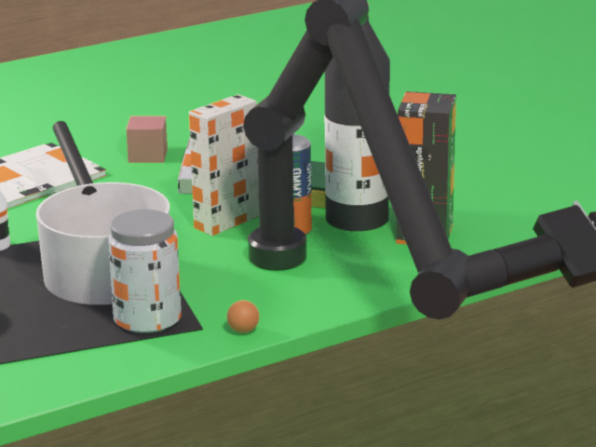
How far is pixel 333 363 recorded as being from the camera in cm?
343.5

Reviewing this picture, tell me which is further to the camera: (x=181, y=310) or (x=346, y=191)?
(x=346, y=191)

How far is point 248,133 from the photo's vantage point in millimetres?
2218

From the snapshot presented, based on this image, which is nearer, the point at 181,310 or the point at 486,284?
the point at 486,284

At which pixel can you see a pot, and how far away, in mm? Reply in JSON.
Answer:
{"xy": [87, 215], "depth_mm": 2318}

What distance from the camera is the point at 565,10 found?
10.681 feet

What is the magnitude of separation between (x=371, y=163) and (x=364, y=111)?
30.5 centimetres

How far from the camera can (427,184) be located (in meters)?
2.31

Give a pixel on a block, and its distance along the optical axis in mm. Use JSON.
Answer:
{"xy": [146, 139], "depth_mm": 2604}

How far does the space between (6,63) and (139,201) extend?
0.82m

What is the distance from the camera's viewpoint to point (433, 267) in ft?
6.33

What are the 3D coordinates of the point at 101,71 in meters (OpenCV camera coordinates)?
(-0.336, -0.261, 2.991)

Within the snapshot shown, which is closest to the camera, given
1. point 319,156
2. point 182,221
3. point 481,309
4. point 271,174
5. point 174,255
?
point 174,255

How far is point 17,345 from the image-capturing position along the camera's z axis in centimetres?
210.3

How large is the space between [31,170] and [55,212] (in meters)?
0.31

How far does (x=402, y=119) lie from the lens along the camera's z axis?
227.5 cm

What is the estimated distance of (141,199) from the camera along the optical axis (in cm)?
230.4

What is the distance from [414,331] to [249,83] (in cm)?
83.7

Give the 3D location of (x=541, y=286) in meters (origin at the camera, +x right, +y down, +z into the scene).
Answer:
(0.520, 0.134, 3.725)
